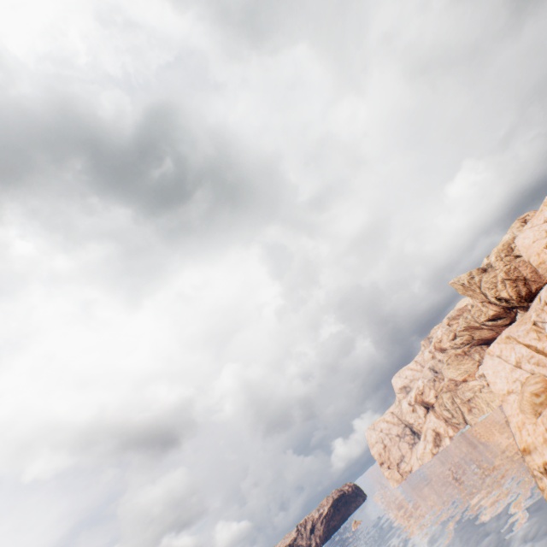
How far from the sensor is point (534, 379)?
37312 mm

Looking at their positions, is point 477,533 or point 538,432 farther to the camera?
point 477,533

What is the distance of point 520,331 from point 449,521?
54.9 meters

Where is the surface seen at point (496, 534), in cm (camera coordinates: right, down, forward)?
(3699, 4338, 4544)

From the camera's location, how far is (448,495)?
75.9 metres

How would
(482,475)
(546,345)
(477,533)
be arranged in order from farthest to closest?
(482,475)
(477,533)
(546,345)

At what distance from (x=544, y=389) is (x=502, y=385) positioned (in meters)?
6.29

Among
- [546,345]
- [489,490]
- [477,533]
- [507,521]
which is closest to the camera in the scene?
[546,345]

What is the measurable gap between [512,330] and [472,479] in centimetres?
5940

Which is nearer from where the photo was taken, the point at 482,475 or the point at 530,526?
the point at 530,526

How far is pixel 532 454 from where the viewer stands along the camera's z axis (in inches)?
1481

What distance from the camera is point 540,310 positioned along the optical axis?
34.7 meters

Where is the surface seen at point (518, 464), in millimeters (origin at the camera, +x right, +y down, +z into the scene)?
(53523, 41753, 59781)

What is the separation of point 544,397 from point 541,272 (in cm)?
1669

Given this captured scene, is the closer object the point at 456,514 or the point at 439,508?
the point at 456,514

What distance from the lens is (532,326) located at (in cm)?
3597

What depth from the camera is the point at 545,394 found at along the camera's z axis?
3619cm

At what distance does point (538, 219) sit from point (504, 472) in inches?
2255

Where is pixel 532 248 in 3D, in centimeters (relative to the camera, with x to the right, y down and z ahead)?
(3927, -382, 4141)

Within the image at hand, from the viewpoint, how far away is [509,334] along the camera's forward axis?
3972 centimetres

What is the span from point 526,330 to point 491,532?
125ft

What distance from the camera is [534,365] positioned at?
37.5 meters

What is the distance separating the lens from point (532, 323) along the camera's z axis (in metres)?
36.0
